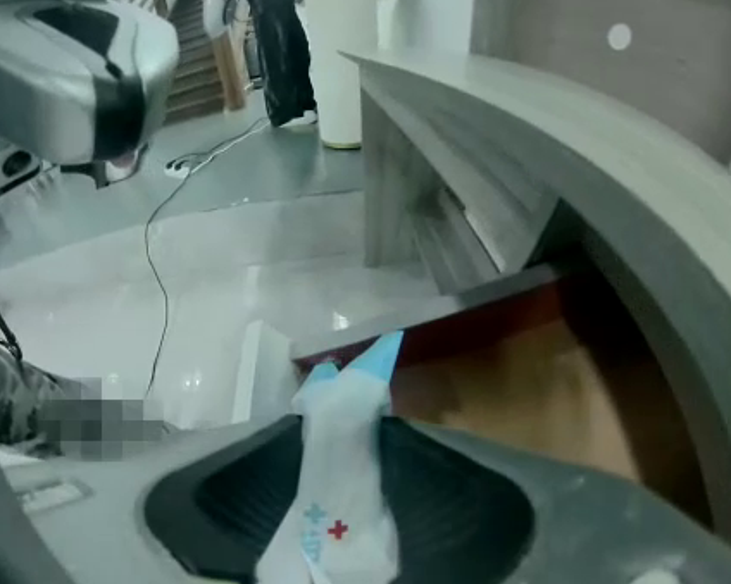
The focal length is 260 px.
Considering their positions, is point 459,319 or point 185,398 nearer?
point 459,319

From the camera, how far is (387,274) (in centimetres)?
103.6

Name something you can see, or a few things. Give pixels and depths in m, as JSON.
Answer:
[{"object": "open desk drawer", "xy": [549, 402], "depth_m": 0.134}]

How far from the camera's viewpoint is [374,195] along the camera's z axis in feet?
2.585

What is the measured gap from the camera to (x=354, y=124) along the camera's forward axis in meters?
1.014

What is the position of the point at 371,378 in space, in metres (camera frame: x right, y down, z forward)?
(0.003, 0.036, 0.105)

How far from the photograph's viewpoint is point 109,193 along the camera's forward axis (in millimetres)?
983

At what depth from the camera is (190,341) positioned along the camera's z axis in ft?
2.786

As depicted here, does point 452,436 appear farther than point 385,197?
No

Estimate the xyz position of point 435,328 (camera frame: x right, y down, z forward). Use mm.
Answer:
(39, 20, 142)

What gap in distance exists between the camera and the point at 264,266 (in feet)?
3.453

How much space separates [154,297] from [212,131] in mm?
1172

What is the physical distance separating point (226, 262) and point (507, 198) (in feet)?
3.587

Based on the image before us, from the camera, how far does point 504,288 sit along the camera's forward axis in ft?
0.428

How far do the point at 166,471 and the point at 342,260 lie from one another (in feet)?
3.413

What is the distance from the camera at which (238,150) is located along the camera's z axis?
3.669ft

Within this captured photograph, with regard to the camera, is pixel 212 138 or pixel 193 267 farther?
pixel 212 138

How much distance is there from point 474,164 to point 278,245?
921 mm
